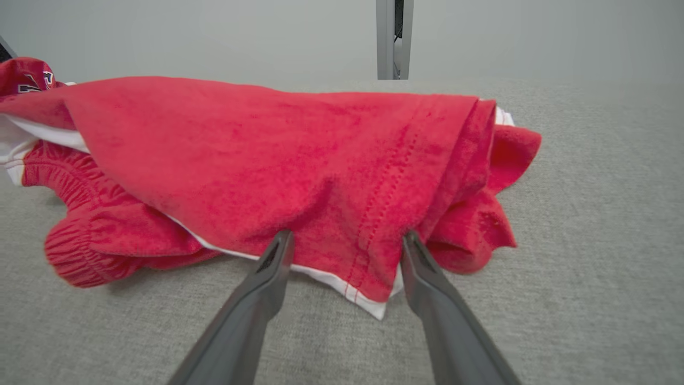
Estimate depth: the surface at (149,336).
A: 1.4 in
B: 0.8 in
C: 4.2 in
D: 2.4 in

C

Estimate depth: the surface at (595,195).
A: 5.6 in
B: 3.6 in
C: 8.8 in

A

Estimate depth: the surface at (96,125).
A: 10.3 in
B: 4.7 in

B

Estimate depth: the surface at (133,32).
A: 12.7 in
B: 22.8 in

B

